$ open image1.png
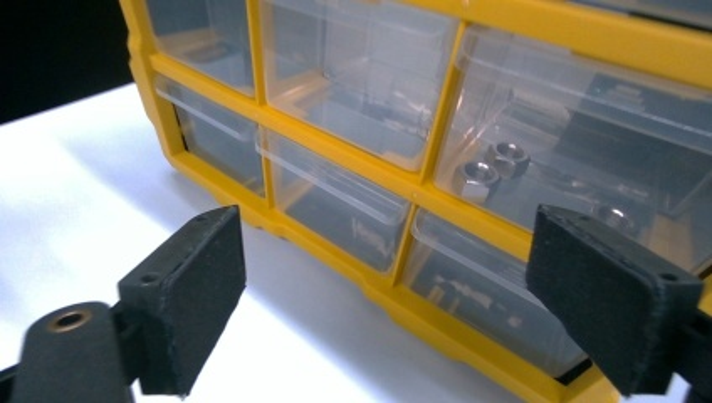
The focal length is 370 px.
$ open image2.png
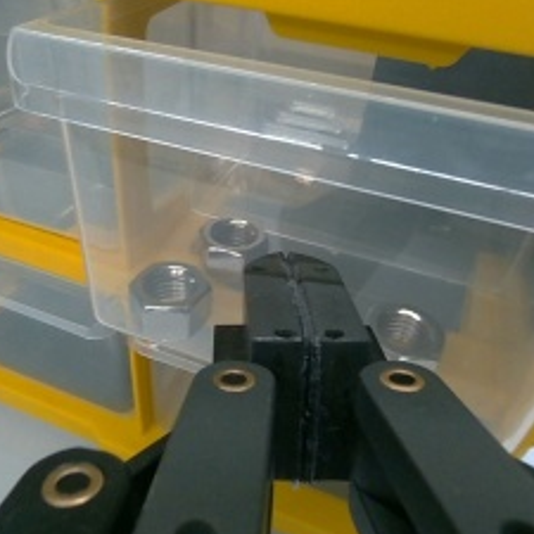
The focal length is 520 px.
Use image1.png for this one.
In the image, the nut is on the right.
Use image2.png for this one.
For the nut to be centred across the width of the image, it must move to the right.
